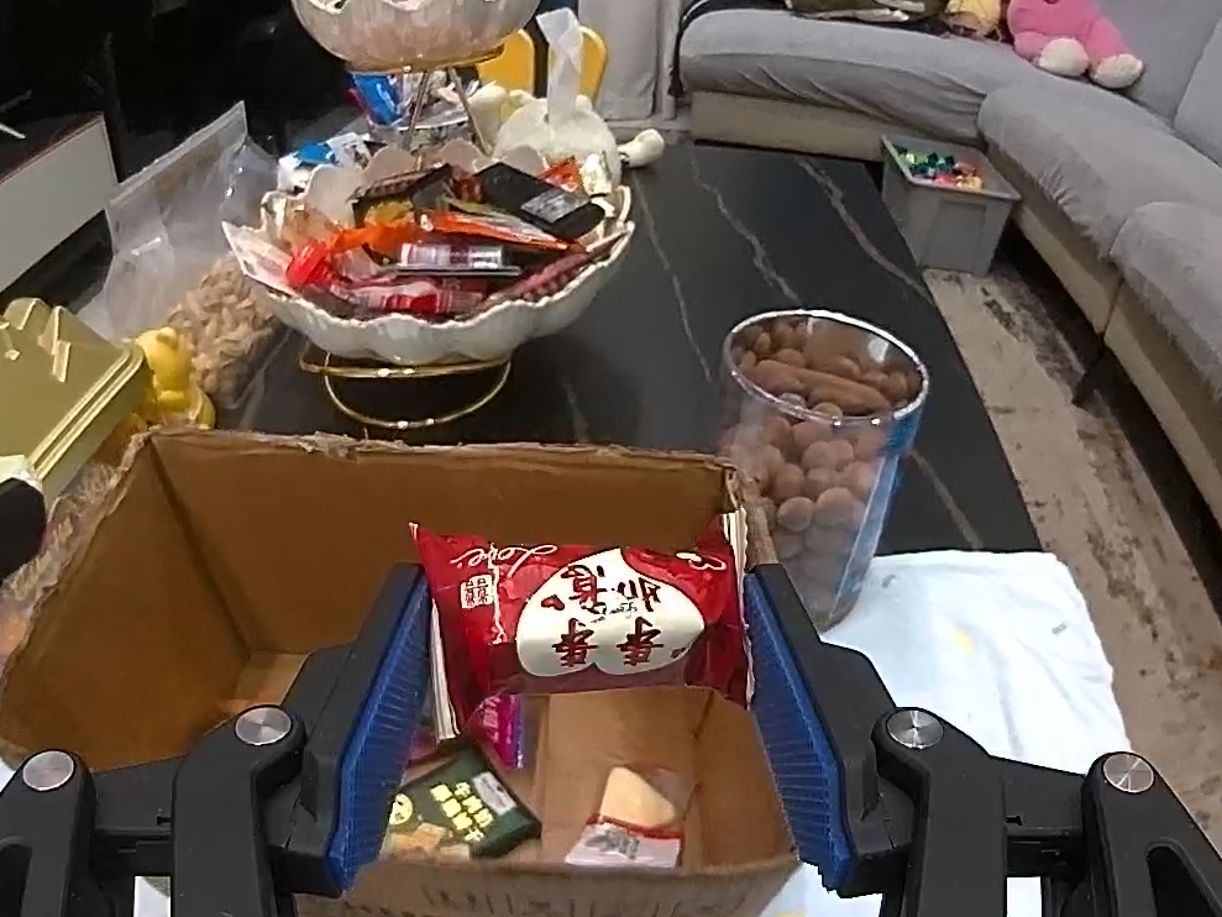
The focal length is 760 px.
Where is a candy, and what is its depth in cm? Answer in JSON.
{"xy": [524, 616], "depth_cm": 10.5}
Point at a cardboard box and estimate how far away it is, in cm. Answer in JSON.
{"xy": [236, 554], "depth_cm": 29.9}
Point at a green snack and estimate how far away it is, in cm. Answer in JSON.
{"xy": [455, 811], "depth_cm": 27.4}
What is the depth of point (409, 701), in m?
0.10
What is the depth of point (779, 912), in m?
0.25
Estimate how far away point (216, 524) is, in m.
0.29
